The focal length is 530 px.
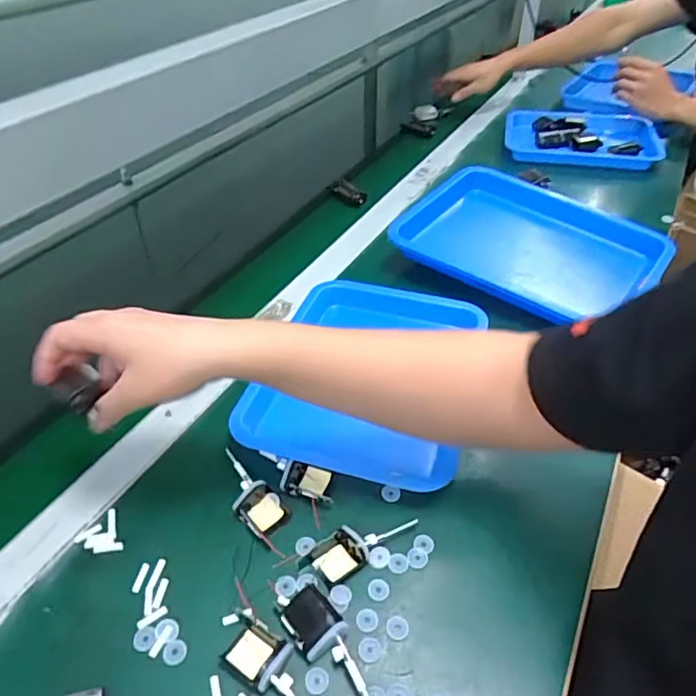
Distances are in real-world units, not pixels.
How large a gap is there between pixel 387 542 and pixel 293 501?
0.304 feet

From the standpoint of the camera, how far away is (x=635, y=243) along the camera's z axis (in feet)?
2.46

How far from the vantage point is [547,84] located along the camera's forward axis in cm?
136.6

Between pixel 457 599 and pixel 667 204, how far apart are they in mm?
768

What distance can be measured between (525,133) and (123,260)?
84.5 centimetres

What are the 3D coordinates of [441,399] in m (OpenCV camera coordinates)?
(0.074, 0.042, 0.415)

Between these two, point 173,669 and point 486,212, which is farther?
point 486,212

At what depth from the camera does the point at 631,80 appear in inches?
40.79

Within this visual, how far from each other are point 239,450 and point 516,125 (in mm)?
961

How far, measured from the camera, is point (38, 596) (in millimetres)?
412

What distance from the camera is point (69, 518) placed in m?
0.46

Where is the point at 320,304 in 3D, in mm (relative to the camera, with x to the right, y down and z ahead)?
(-36, -55, 690)

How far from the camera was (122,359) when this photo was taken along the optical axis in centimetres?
38.6

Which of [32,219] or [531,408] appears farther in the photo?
[32,219]

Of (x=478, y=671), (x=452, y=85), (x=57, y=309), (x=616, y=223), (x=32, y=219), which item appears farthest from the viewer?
(x=452, y=85)

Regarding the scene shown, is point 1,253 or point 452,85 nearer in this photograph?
point 1,253

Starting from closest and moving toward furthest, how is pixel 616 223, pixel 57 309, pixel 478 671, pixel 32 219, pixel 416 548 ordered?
pixel 478 671
pixel 416 548
pixel 616 223
pixel 32 219
pixel 57 309

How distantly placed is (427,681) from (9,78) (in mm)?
907

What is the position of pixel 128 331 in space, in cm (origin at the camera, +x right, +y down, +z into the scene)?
(-15.9, -1.1, 38.4)

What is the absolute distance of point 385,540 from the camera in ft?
1.46

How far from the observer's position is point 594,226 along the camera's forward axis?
0.79 meters

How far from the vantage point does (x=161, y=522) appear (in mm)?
467

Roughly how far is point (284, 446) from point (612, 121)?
103.2 centimetres
